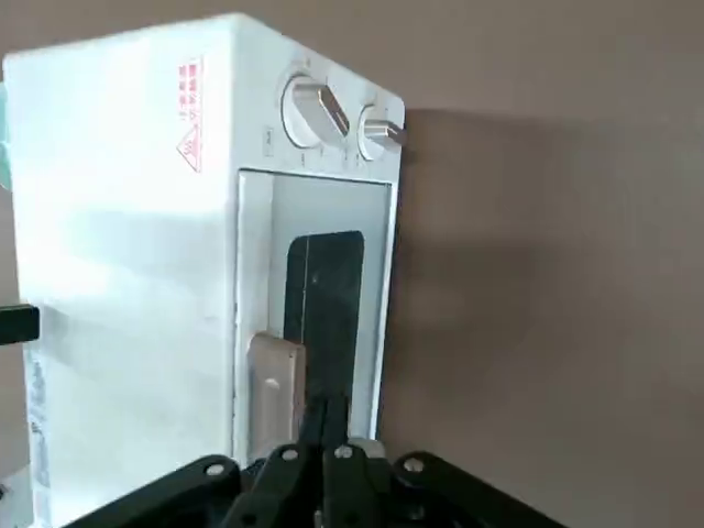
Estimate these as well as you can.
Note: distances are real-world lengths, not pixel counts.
Tell me the distance between pixel (89, 353) and pixel (232, 52). 0.189 m
Tell me the distance between pixel (385, 244) and pixel (471, 294). 0.078 m
Tell me the distance between pixel (529, 417) and pixel (365, 151). 0.232 m
Can you tell how far pixel (206, 250) is from the camera? 0.190 m
Distance of pixel (365, 151) from the lens? 0.272 m
How far is pixel (385, 244) from me, looking through this camera? 0.330 m
